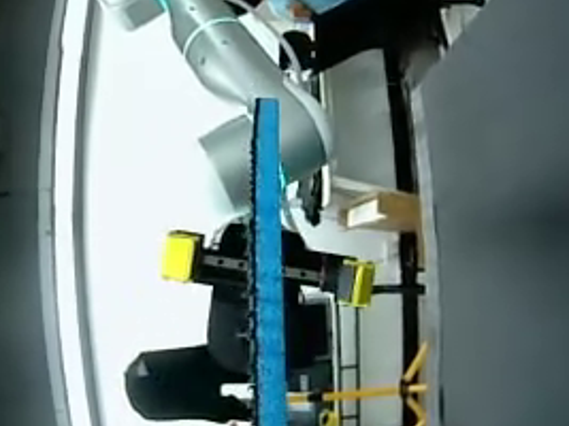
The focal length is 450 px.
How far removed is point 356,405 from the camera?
10.146 ft

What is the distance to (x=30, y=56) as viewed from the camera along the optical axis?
2.924 m

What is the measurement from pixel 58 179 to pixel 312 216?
5.886 feet

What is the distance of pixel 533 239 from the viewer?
51.5 cm

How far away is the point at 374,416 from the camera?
10.244 feet

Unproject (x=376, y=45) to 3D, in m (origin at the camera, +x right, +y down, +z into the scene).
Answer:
(0.466, -0.868, 2.177)

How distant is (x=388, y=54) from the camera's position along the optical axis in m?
3.411

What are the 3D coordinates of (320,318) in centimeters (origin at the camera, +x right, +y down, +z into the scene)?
(22.0, 63.3, 265.9)

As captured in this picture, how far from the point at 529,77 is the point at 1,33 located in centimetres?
372.9

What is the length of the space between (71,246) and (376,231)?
2.165 meters

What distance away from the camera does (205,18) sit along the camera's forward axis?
1.740 ft

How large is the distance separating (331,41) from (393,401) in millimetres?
2606

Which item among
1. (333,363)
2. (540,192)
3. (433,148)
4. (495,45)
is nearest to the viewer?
(540,192)

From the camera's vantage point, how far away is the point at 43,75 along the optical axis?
2.939 m

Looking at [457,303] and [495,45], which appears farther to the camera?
[457,303]

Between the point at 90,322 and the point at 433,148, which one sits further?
the point at 90,322

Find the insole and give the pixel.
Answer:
(265, 343)

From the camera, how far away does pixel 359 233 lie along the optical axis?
10.576 ft
